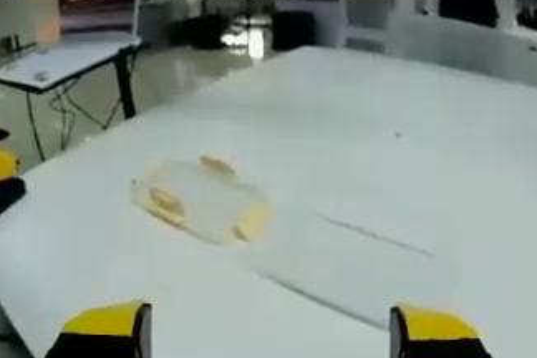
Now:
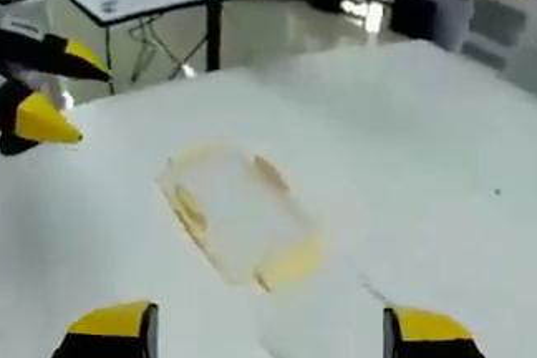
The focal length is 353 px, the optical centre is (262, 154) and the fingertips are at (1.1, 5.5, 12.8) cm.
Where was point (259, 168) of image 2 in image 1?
[207, 165]
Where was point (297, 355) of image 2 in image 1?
[284, 272]
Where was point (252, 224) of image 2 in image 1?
[217, 202]
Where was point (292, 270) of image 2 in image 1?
[259, 222]
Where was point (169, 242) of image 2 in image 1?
[153, 234]
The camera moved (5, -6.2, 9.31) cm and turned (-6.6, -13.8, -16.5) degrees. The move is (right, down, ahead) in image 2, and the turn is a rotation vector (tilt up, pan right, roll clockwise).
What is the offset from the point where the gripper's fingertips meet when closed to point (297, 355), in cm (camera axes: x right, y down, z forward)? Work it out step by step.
Same point in image 1: (284, 272)
Lens distortion: too large to triangulate
Depth by eye ≈ 23.4 cm
Right of the camera ≈ 2.6 cm
Down from the camera ≈ 15.2 cm
From the fingertips = (right, down, depth) - fingertips = (2.6, 15.2, 23.4) - (1.1, 5.5, 12.8) = (1.5, 9.7, 10.6) cm
Is that point where the fingertips would close? no
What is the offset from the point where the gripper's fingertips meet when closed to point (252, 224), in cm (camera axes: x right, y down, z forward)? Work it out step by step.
Same point in image 1: (217, 202)
Lens distortion: small
Without the rotation = (217, 202) rotated by (6.6, 13.8, 16.5) degrees = (296, 159)
Disparity in y = 159 - 224 = -65 px
Pixels from centre = 159 - 154 = 5 px
Depth = (focal length × move down - pixels from centre × move ahead) / disparity = (353 × (-6.2) - 5 × 9.31) / (-65) = (-2188.6 - 46.55) / (-65) = -2235.15 / (-65) = 34.4 cm
Right of the camera ≈ -1.0 cm
Down from the camera ≈ 7.0 cm
From the fingertips = (right, down, depth) - fingertips = (-1.0, 7.0, 34.4) - (1.1, 5.5, 12.8) = (-2.1, 1.5, 21.6) cm
Is that point where the fingertips would close? no
